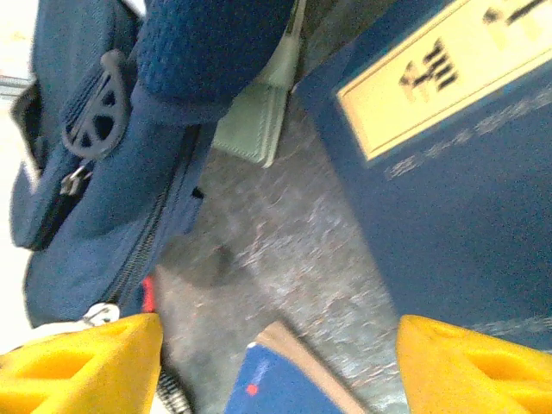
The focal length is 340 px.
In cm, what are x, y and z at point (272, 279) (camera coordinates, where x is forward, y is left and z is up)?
(19.7, 0.4, -4.4)

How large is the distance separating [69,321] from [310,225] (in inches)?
4.85

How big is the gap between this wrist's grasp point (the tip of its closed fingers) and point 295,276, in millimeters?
91

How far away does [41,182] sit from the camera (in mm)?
168

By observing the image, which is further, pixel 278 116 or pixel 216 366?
pixel 216 366

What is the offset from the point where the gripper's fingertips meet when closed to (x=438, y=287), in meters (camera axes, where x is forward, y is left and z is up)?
(0.027, -0.057, 0.005)

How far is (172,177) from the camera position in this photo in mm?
139

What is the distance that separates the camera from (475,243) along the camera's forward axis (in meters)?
0.109

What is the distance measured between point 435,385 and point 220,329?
0.633ft

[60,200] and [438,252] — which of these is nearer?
[438,252]

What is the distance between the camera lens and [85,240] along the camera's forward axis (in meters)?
0.147

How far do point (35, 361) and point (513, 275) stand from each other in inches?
4.96

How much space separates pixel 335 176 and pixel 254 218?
0.211 feet

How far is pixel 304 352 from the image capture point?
7.08 inches

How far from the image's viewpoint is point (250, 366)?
7.27 inches

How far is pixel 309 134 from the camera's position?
0.545ft

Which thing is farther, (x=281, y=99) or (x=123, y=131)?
(x=281, y=99)

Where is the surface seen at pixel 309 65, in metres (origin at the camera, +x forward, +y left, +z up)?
(0.162, -0.014, 0.066)

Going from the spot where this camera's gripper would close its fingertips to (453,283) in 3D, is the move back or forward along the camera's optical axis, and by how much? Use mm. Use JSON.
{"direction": "forward", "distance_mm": 23}

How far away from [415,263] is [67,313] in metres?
0.155

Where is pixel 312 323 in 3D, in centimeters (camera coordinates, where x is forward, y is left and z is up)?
(17.8, -1.8, -6.3)

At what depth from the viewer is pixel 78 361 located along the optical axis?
2.78 inches

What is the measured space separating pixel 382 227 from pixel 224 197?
119 millimetres

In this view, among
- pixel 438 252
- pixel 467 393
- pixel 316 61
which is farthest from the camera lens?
pixel 316 61

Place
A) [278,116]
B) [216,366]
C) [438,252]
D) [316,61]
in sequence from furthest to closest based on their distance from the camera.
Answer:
[216,366], [278,116], [316,61], [438,252]

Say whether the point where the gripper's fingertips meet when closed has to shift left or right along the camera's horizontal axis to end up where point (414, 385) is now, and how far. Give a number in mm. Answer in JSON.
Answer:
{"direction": "right", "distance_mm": 33}

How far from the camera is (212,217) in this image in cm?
23.5
